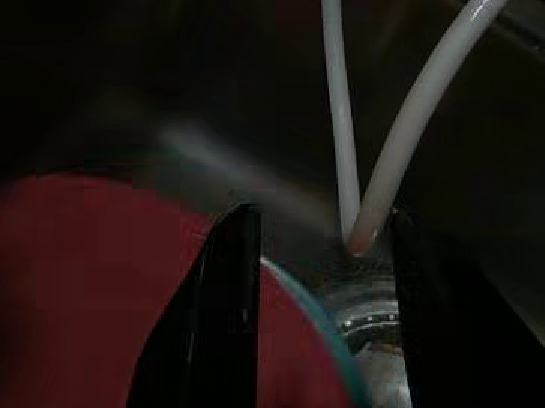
[request] Need depth of the spot at pixel (299, 308) from the camera.
(1) 21.8 in (2) 40.1 in (3) 11.9 in (4) 73.6 in
[reply] 3
[request] how far is the spot at pixel (69, 110) from the spot at pixel (93, 308) in real life
(1) 5.4 in (2) 9.2 in
[reply] 1
[request] 20 in: is the spot at pixel (239, 129) farther than that from the camera?
(1) No (2) Yes
[reply] 1
[request] How far into the scene is the spot at pixel (69, 110), counting from the camera?
(1) 13.6 in (2) 25.3 in
[reply] 1
[request] Camera-to-spot at pixel (144, 71) range?
(1) 20.1 in (2) 14.1 in (3) 9.9 in
[reply] 2
[request] In the actual world, the spot at pixel (149, 63) is how far from the spot at pixel (144, 71) (inches)?
[reply] 0.3 in.
[request] Relative to the camera, is the spot at pixel (149, 63) nearer than the spot at pixel (93, 308)?
(1) Yes (2) No
[reply] 2
[request] How far does the camera sit from the spot at pixel (66, 203)?
(1) 22.8 in (2) 47.5 in (3) 10.9 in (4) 99.2 in
[reply] 3
